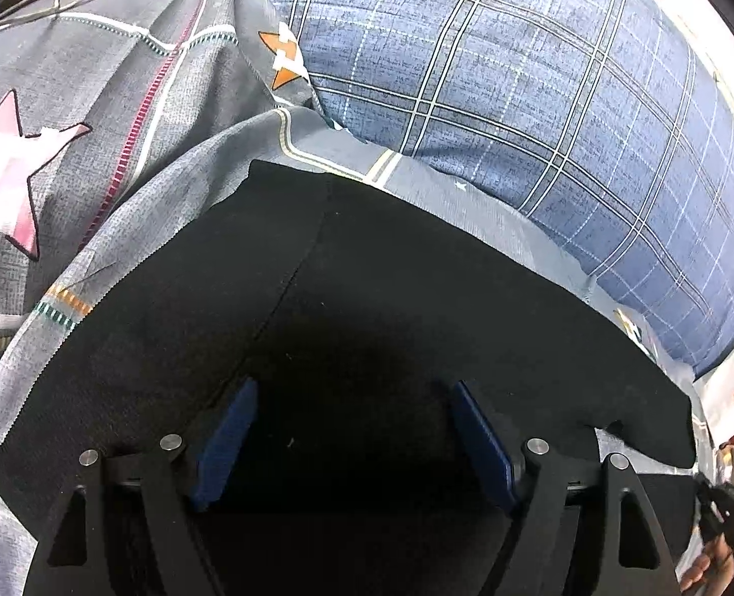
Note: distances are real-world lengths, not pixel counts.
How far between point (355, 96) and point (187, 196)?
223 mm

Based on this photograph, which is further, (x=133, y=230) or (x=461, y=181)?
(x=461, y=181)

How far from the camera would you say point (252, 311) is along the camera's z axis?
0.399 feet

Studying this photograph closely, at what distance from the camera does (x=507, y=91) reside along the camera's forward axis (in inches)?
9.39

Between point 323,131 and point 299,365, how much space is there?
24.8 cm

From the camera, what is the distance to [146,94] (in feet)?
0.390

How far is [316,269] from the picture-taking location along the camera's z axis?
144mm

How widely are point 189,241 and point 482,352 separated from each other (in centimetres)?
15.3

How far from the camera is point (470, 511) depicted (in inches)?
3.71

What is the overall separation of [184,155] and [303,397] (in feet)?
0.469

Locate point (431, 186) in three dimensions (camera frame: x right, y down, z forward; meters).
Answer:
(0.058, -0.101, 0.264)

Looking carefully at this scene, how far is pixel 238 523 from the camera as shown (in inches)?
2.92

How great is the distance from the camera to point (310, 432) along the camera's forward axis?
10.3cm

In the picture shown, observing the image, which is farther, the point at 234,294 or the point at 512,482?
the point at 234,294

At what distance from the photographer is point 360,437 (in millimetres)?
107

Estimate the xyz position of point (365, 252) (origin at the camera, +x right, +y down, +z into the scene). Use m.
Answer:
(-0.001, -0.023, 0.159)

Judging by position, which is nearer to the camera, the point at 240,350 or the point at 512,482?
the point at 512,482

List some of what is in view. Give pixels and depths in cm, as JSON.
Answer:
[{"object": "blue pillow", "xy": [534, 112], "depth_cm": 24.4}]
